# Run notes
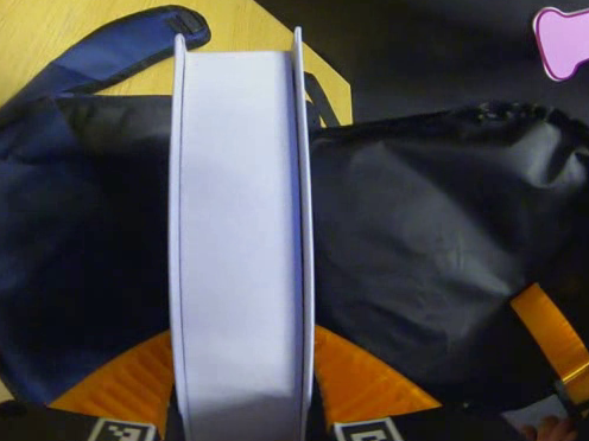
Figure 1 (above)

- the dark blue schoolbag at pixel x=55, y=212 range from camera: 202 millimetres
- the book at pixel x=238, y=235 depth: 102 millimetres
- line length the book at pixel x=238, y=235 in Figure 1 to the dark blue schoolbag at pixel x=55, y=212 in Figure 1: 167 millimetres
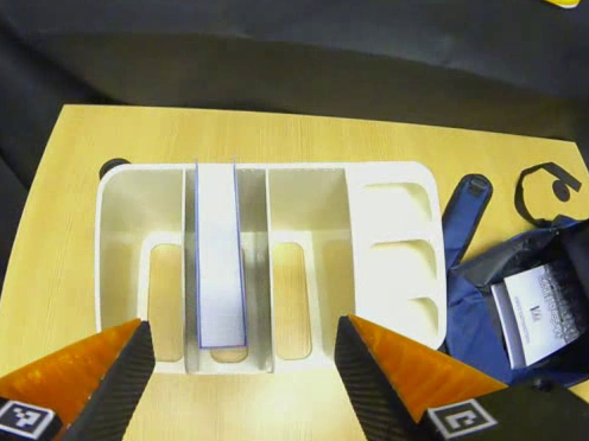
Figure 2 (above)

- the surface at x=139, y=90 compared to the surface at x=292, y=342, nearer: the surface at x=292, y=342
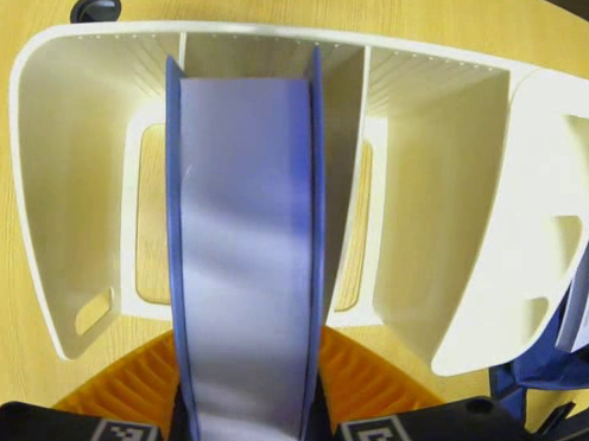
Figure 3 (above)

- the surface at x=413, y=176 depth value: 274 millimetres
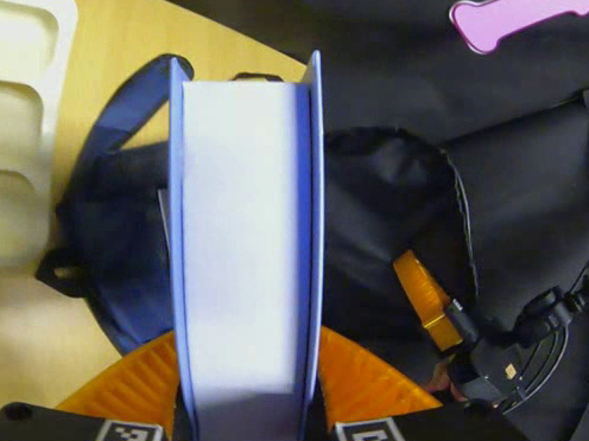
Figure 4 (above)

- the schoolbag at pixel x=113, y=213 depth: 369 millimetres
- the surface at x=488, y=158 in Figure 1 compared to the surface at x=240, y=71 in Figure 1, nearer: the surface at x=240, y=71 in Figure 1
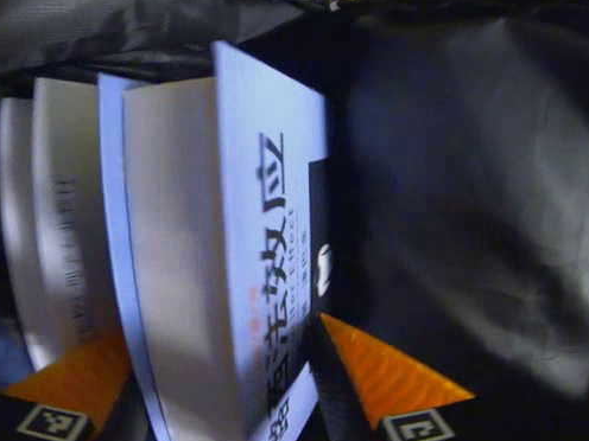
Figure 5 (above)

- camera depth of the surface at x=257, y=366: 92 millimetres
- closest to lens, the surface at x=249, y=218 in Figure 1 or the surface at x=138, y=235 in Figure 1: the surface at x=249, y=218 in Figure 1
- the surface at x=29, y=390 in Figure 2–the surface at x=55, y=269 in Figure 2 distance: 400 millimetres
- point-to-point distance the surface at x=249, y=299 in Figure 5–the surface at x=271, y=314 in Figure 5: 17 millimetres
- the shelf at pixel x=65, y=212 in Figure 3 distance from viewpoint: 190 millimetres
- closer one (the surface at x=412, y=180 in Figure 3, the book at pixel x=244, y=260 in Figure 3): the book at pixel x=244, y=260 in Figure 3
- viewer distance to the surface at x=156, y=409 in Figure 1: 85 millimetres
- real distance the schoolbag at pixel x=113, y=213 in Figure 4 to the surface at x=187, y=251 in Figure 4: 320 millimetres
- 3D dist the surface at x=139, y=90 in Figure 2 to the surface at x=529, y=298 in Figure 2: 699 millimetres
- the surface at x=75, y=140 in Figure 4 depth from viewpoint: 374 millimetres
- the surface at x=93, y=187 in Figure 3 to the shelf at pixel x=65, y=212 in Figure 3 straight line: 43 millimetres
